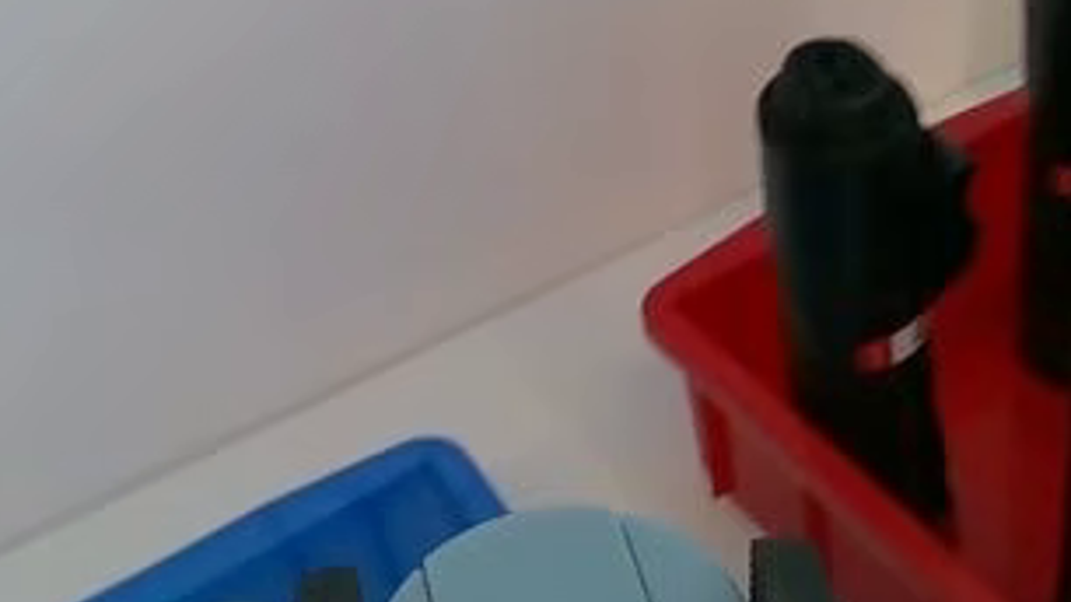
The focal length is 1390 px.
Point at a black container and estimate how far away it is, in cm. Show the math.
Pixel: (859, 190)
Endpoints: (780, 289), (958, 272)
Span in pixels = sqrt((958 - 780)^2 + (289 - 272)^2) = 179 px
Actual span ≈ 4.3 cm
Depth = focal length * actual span / span in pixels = 1390 * 4.3 / 179 = 33.4 cm
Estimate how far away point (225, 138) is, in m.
0.43
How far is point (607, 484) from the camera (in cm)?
44.3
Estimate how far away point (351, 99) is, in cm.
44.6
